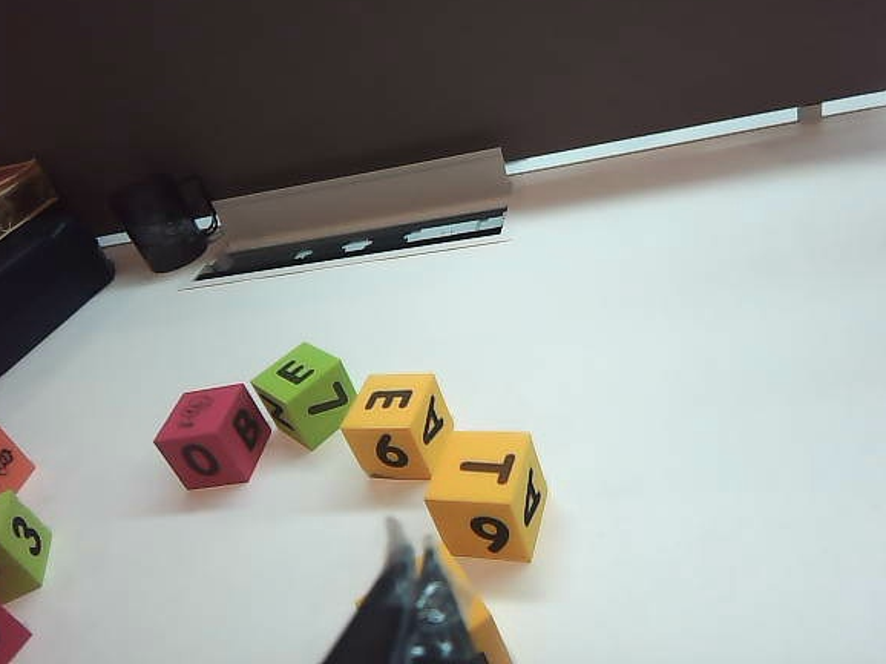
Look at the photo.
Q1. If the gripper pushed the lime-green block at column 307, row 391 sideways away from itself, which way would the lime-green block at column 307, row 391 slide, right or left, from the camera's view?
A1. Left

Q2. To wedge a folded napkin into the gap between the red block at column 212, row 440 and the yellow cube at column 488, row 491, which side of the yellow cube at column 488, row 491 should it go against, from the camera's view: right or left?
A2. Left

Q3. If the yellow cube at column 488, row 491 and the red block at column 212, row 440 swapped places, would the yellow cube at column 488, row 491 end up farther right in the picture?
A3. No

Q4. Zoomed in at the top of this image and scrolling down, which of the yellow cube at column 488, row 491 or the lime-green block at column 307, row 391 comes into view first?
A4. The lime-green block

